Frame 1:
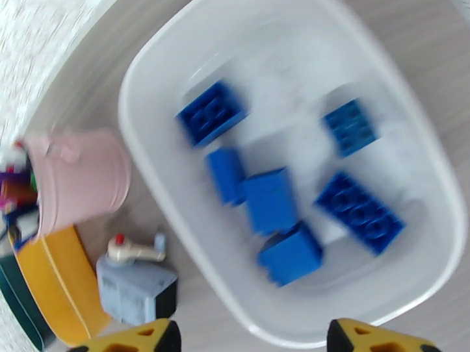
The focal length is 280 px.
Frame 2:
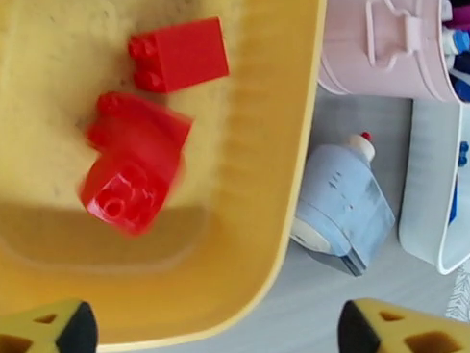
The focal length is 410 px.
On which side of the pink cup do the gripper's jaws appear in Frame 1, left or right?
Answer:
right
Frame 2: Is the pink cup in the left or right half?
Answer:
right
